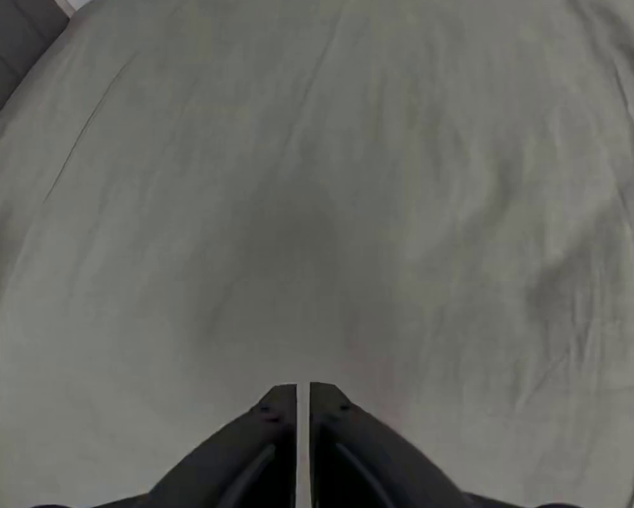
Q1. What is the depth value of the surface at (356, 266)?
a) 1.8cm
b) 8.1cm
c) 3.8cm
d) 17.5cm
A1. d)

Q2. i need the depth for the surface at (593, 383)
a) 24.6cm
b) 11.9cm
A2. b)

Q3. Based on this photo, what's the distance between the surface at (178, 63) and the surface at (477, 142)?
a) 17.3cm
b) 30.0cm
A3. b)

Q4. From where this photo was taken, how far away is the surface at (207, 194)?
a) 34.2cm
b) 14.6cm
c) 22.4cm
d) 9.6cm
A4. c)

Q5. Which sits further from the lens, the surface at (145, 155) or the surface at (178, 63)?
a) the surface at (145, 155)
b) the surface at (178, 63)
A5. b)

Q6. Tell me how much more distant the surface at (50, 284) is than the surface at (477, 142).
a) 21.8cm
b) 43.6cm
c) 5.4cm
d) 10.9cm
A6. c)

